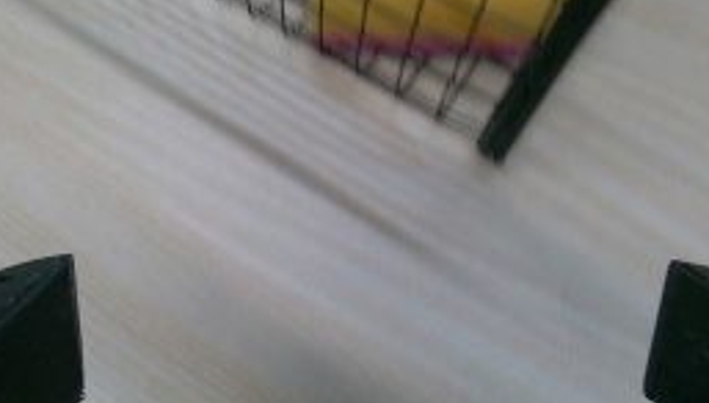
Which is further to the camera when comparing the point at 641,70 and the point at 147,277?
the point at 641,70

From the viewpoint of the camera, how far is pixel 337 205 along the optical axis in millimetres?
163

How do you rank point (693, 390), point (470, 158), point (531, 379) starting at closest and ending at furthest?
1. point (693, 390)
2. point (531, 379)
3. point (470, 158)

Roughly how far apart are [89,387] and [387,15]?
0.420 feet

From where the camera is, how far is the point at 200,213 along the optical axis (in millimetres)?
159

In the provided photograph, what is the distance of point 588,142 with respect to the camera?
176 millimetres

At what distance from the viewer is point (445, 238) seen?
0.161 meters

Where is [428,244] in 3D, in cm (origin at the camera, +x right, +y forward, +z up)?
(1.9, 16.0, -1.1)

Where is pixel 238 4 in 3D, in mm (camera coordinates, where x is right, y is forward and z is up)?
(-36, 186, 61)

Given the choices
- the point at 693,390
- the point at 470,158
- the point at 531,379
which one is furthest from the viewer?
the point at 470,158

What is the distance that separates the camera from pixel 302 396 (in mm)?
143

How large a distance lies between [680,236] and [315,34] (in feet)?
0.381

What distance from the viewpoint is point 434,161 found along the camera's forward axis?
0.170 metres

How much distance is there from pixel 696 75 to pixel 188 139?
0.150m

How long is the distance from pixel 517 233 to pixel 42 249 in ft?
0.414

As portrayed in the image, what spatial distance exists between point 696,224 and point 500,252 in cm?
5.4

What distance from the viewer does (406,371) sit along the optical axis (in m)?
0.147

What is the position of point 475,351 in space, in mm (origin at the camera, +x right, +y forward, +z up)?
(30, 150, -37)

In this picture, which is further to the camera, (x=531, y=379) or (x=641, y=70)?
(x=641, y=70)

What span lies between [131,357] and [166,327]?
0.011 m

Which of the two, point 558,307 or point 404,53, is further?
point 404,53

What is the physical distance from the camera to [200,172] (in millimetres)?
163

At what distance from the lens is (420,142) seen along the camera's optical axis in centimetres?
17.2
